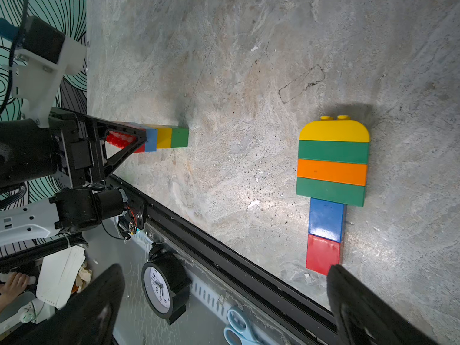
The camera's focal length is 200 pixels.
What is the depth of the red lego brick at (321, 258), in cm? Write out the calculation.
Physical span ≈ 3.8 cm
Edges: (317, 272), (327, 239)
Span in the image = sqrt((327 - 317)^2 + (272 - 239)^2) = 34 px
Depth = focal length * physical span / span in the image = 200 * 3.8 / 34 = 22.4 cm
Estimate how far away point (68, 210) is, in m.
0.408
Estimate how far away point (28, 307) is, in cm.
98.2
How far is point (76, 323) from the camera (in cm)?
6.7
